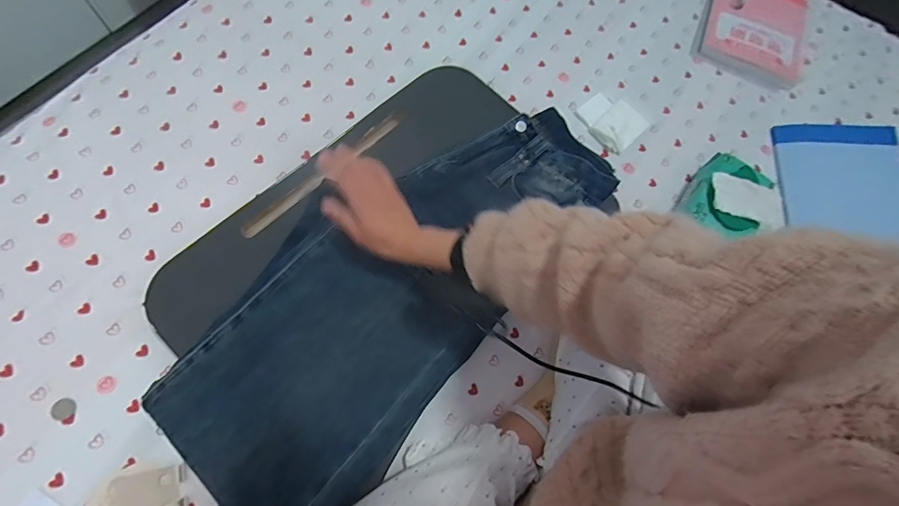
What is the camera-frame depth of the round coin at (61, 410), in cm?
52.5
